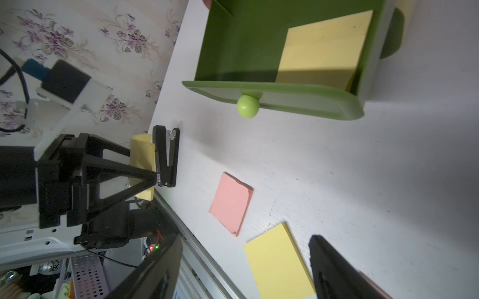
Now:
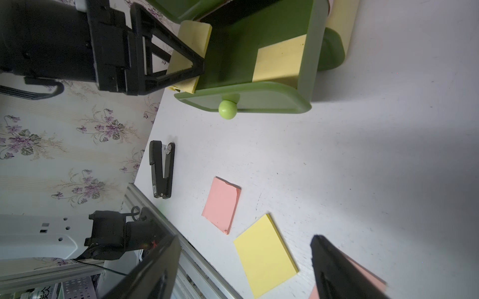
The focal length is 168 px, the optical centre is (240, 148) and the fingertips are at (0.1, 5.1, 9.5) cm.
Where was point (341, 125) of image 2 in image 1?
[384, 132]
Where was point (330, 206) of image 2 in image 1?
[361, 227]
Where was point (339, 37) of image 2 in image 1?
[403, 17]
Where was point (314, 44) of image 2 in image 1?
[384, 29]
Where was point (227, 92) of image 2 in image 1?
[250, 88]
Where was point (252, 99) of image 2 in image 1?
[281, 98]
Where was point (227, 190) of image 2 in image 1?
[237, 189]
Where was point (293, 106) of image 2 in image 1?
[338, 110]
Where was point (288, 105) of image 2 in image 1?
[330, 108]
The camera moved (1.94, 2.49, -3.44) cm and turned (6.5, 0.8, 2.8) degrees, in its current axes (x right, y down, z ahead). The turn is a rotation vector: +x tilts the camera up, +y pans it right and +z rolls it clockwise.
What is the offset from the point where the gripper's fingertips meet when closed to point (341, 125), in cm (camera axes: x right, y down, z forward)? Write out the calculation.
Match in image 1: (384, 132)
Lens distortion: small
Without the rotation = (384, 132) rotated by (-6.5, -0.8, -2.8) degrees = (379, 144)
Shift in x = 379 - 341 = 38 px
Pixels from centre = 379 - 240 = 139 px
Depth = (focal length · move right - pixels from centre · move ahead) / shift = (168 · 1.94 - 139 · (-3.44)) / 38 = (325.92 - (-478.16)) / 38 = 804.08 / 38 = 21.2 cm
Right of the camera ≈ 12.8 cm
Down from the camera ≈ -2.7 cm
From the fingertips = (right, down, depth) - fingertips = (12.8, -2.7, 21.2) - (0.1, 5.1, 9.5) = (12.7, -7.8, 11.7) cm
Would closing now pinch that exact spot? no
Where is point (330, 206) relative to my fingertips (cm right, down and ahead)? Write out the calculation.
Match in image 1: (361, 227)
Lens distortion: small
Without the rotation = (361, 227) rotated by (-6.5, -0.8, -2.8) degrees = (369, 244)
Shift in x = 369 - 330 = 39 px
Pixels from centre = 369 - 240 = 129 px
Depth = (focal length · move right - pixels from centre · move ahead) / shift = (168 · 1.94 - 129 · (-3.44)) / 39 = (325.92 - (-443.76)) / 39 = 769.68 / 39 = 19.7 cm
Right of the camera ≈ 10.6 cm
Down from the camera ≈ 6.4 cm
From the fingertips = (right, down, depth) - fingertips = (10.6, 6.4, 19.7) - (0.1, 5.1, 9.5) = (10.5, 1.3, 10.2) cm
Would closing now pinch that exact spot? no
